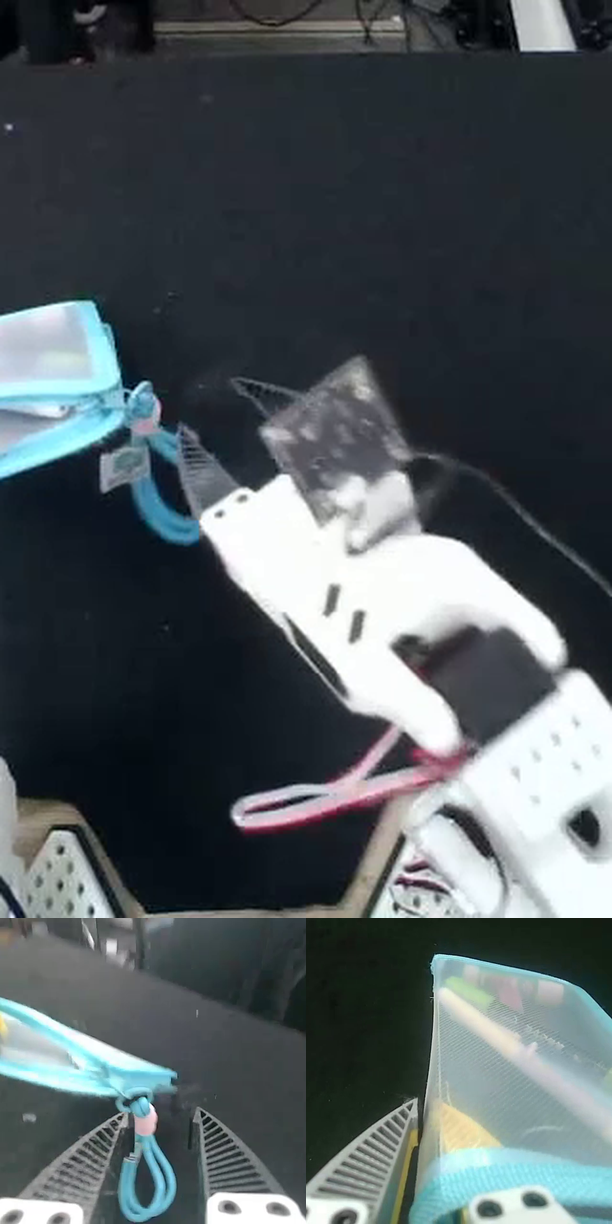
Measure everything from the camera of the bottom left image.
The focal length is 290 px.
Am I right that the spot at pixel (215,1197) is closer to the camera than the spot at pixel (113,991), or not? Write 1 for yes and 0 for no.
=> 1
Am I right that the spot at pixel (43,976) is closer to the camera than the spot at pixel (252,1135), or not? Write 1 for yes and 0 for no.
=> 0
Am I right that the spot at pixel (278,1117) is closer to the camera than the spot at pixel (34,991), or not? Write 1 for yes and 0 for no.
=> 1
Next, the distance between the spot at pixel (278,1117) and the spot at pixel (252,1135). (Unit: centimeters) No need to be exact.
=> 4 cm
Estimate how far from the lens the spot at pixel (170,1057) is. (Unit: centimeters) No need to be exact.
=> 37 cm
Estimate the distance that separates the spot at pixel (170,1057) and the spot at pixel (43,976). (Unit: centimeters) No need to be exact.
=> 28 cm
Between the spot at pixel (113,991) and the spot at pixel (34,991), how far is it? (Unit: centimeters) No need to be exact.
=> 12 cm
